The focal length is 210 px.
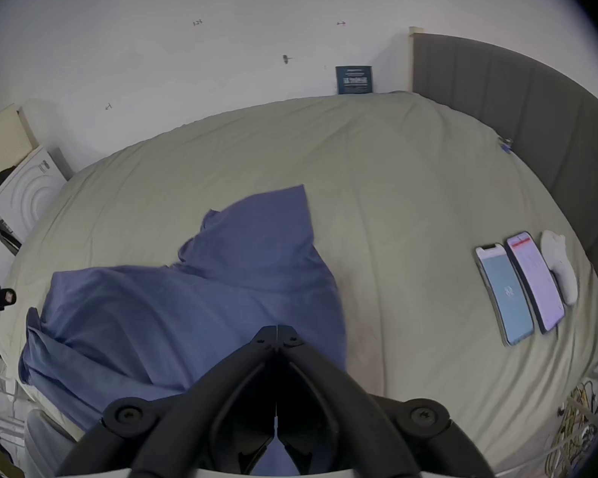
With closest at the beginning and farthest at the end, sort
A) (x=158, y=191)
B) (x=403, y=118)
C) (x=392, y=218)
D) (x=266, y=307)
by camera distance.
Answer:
(x=266, y=307), (x=392, y=218), (x=158, y=191), (x=403, y=118)

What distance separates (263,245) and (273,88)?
0.896m

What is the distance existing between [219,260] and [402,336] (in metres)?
0.245

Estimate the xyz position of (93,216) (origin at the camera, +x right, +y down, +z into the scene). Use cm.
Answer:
(-57.4, -6.3, 41.4)

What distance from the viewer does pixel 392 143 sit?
0.429 metres

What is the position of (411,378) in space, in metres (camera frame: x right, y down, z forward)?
(0.118, 0.141, 0.172)

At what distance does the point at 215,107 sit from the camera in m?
0.861

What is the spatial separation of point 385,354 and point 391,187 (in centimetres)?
26.0

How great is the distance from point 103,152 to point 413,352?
163.6 centimetres

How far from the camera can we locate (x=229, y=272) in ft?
0.878

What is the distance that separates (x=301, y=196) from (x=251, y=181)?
0.365 ft

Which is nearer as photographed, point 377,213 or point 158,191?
point 377,213

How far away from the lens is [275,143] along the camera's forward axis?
481 mm

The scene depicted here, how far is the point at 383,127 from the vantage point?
1.586 ft

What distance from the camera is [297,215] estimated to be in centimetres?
31.4

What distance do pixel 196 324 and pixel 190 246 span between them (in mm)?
123

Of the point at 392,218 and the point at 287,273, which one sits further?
the point at 392,218

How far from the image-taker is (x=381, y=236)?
0.930 feet

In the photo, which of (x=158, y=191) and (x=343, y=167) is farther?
(x=158, y=191)

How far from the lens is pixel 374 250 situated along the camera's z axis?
27.2 centimetres

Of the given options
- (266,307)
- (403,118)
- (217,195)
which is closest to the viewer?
(266,307)

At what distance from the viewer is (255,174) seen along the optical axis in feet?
1.322

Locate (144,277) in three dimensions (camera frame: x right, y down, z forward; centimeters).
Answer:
(-23.2, 6.0, 26.4)
